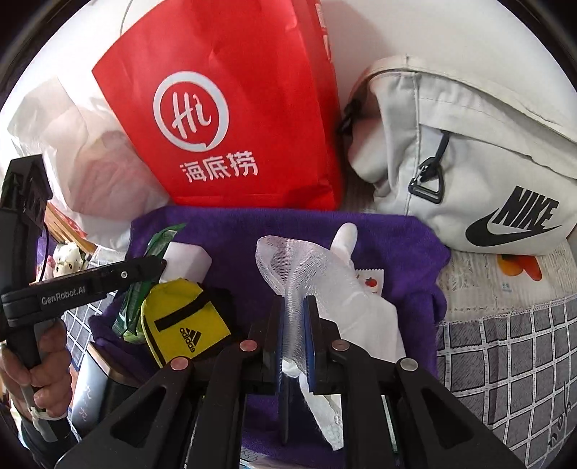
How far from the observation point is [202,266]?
8.97 inches

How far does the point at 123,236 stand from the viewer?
26.7cm

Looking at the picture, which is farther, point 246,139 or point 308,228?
point 308,228

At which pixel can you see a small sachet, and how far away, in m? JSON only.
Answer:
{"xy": [371, 281], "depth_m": 0.181}

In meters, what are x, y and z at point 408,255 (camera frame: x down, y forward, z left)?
(0.009, 0.170, -0.097)

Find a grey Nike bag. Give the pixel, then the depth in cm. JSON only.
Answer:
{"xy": [469, 162], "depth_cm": 12.7}

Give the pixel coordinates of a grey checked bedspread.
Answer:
(505,361)

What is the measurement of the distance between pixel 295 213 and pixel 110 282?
6.99 inches

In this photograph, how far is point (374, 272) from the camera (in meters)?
0.184

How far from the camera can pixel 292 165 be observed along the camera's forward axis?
0.619 feet

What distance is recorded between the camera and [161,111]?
15.6cm

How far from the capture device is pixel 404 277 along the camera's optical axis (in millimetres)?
164

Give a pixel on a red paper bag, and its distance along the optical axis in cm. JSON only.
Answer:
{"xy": [234, 108], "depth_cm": 15.0}

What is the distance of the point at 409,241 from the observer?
6.91 inches

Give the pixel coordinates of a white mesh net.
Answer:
(292, 263)

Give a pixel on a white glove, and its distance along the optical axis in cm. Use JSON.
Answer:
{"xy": [366, 314], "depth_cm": 13.5}

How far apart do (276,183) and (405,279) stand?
0.478 feet

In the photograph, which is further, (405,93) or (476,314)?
(476,314)

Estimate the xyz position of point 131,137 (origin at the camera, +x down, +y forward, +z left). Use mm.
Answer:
(-129, 189, 193)

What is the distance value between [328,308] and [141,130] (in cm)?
25.6

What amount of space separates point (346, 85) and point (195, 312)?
0.957 feet

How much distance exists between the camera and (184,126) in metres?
0.169
